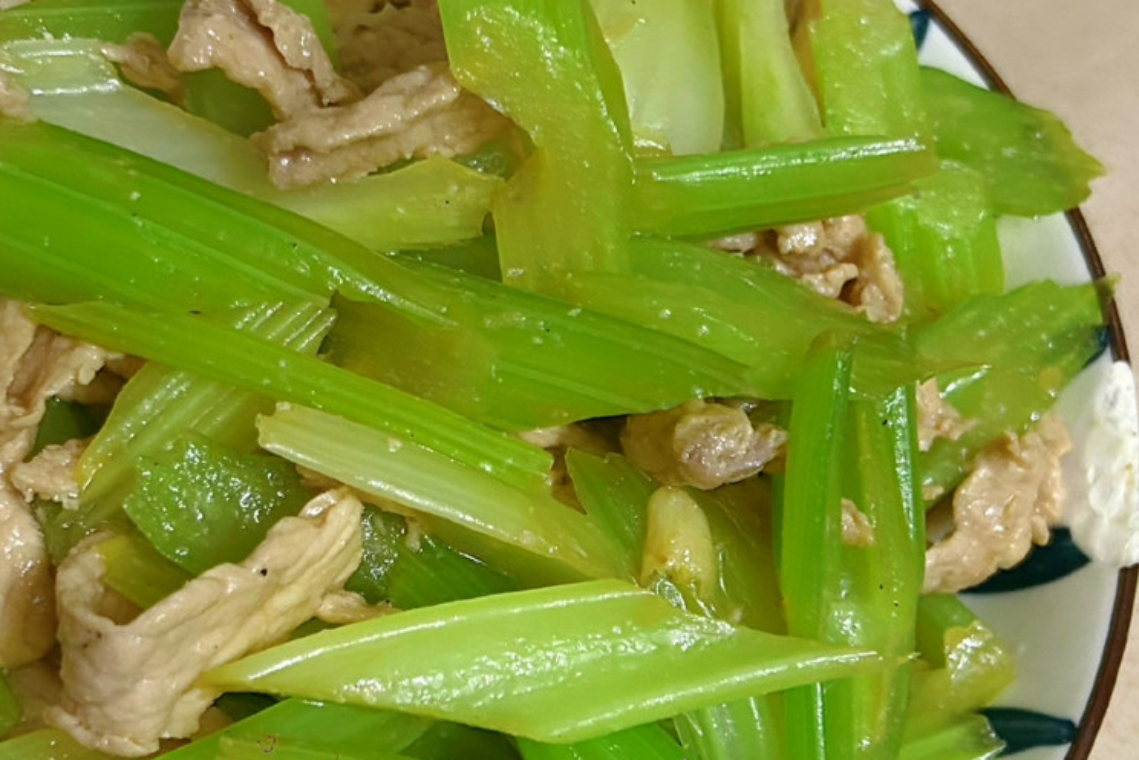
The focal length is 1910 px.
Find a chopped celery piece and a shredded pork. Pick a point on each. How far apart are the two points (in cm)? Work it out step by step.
Chopped celery piece: pixel (542, 664), depth ≈ 23.9 cm
Shredded pork: pixel (190, 627), depth ≈ 23.0 cm
Difference across the image ≈ 4.3 cm
Depth difference = 23.9 - 23.0 = 0.9 cm
Distance = √(difference across the image² + depth difference²) = √(4.3² + 0.9²) = 4.4 cm
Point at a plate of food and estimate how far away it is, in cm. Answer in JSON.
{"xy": [331, 497], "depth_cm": 24.1}
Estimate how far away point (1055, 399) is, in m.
0.290
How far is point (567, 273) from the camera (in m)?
0.251
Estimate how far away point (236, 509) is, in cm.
24.8
